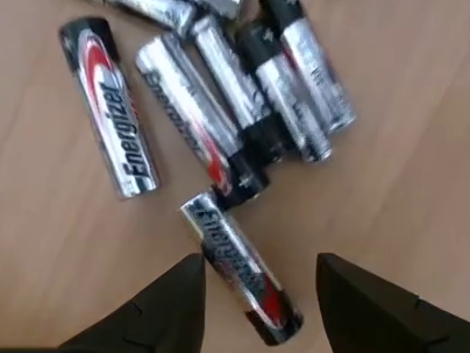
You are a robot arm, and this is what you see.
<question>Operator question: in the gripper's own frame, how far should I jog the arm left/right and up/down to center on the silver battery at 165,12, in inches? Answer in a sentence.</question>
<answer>Shift 1.1 in left and 2.7 in up.</answer>
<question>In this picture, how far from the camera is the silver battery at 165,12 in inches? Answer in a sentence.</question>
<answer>It's about 3.9 in away.</answer>
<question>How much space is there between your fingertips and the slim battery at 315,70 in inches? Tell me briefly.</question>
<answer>About 2.3 in straight-line.</answer>
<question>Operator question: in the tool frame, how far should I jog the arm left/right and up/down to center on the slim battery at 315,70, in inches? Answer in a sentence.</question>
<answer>It's 0.5 in right and 2.2 in up in the gripper's frame.</answer>
